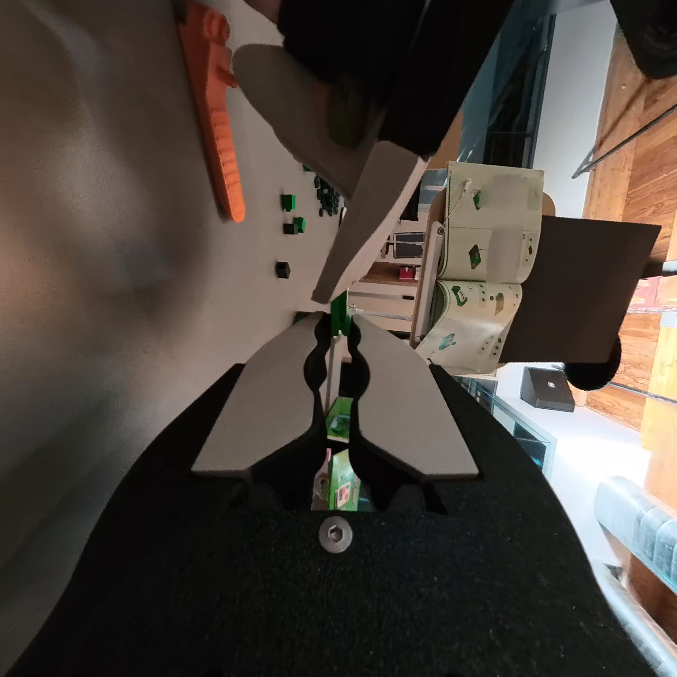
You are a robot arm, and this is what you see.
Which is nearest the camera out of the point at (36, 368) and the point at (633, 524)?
the point at (36, 368)
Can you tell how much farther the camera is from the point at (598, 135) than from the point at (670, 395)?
0.95 m
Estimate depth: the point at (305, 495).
0.35 m
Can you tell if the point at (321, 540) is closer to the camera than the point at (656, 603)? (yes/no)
yes
